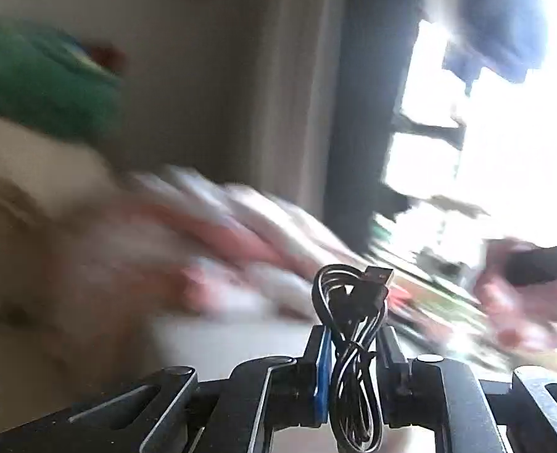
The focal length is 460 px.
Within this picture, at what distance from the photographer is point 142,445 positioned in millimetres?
67

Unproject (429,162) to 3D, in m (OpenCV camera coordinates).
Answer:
(0.989, -0.429, 2.927)

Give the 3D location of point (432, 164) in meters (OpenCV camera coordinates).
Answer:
(1.002, -0.408, 2.891)

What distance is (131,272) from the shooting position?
0.626 meters

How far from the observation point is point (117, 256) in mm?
627

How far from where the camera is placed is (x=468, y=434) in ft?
0.217

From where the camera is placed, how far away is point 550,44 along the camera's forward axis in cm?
172.4

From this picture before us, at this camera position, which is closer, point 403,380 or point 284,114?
point 403,380

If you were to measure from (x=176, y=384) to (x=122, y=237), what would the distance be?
1.884ft

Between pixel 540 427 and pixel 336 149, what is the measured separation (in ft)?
3.137

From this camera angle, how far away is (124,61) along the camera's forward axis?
3.442 feet

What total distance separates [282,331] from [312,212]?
46.1 cm

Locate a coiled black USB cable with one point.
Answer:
(353, 350)

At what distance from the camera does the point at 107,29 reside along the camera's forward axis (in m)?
1.011

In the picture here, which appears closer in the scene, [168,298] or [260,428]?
[260,428]

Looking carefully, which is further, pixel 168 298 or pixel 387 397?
pixel 168 298

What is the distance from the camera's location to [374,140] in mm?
1028

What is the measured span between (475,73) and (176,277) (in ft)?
8.269
